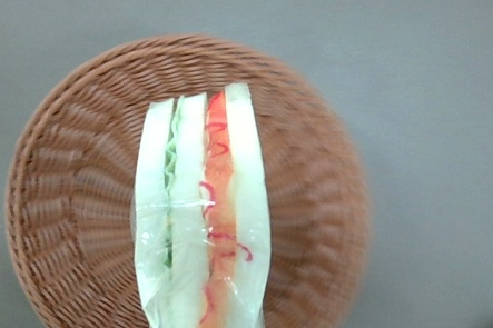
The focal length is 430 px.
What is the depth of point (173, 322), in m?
0.131
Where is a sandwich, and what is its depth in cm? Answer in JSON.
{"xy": [204, 242], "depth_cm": 14.1}
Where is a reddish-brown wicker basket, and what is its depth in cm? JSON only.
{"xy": [75, 188], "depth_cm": 39.0}
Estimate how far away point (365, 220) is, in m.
0.327
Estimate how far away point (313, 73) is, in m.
0.372
